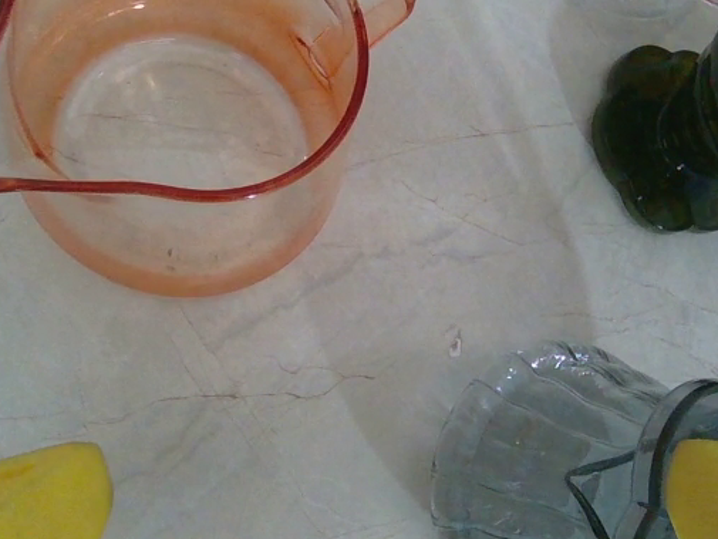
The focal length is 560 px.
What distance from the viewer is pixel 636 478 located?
0.417 ft

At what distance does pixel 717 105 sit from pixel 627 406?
0.387 feet

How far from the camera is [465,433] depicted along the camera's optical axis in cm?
19.6

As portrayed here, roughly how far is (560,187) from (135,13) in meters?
0.18

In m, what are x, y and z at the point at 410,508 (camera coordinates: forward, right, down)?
(0.212, 0.020, 0.091)

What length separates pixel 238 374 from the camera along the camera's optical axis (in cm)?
19.7

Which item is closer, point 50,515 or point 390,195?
point 50,515

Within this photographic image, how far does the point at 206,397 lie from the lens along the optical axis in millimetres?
193

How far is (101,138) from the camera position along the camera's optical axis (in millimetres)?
191

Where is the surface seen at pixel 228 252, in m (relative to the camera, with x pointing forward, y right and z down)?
(0.198, -0.046, -0.006)

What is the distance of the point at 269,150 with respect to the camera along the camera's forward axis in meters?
0.21

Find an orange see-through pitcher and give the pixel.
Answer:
(165, 104)

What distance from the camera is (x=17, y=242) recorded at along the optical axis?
0.18 m

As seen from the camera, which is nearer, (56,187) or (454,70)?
(56,187)

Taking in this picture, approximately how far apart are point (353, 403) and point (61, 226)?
4.59 inches

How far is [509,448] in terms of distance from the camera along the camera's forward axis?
0.590ft

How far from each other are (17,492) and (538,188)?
0.729 ft
